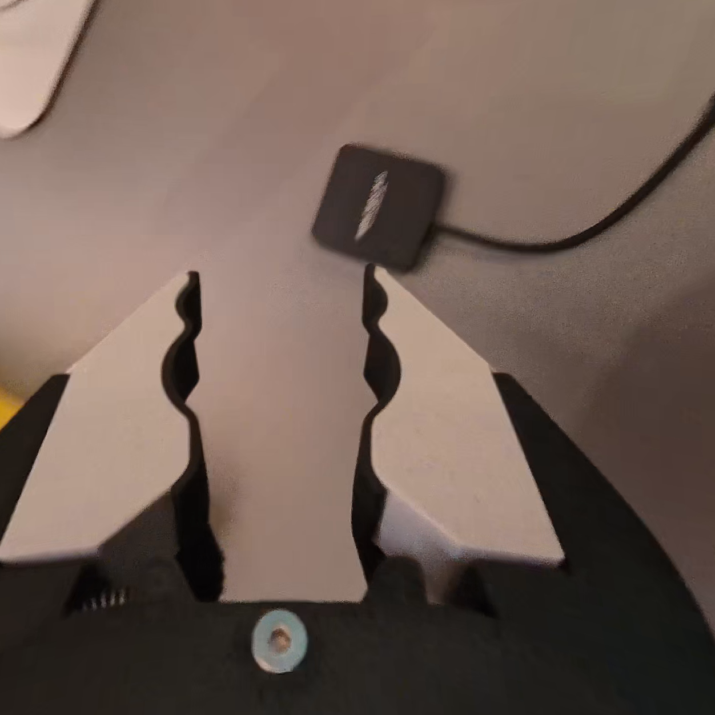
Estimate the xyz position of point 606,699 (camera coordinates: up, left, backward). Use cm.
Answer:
(-3.3, -2.3, -5.3)

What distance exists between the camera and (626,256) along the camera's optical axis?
255 millimetres

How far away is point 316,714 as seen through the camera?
0.153 feet

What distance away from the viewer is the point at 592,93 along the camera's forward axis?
24.8 cm

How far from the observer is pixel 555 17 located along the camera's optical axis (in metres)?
0.24

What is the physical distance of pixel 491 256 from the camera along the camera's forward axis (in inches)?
10.23

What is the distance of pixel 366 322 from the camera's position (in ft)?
0.42

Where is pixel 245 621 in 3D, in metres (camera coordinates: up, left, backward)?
(-0.029, 0.013, -0.052)

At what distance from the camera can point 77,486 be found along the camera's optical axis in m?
0.07

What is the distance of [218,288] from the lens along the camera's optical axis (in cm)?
27.5

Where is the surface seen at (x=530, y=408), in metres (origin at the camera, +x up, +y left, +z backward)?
(-0.008, -0.030, -0.091)

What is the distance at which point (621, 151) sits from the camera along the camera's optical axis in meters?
0.25
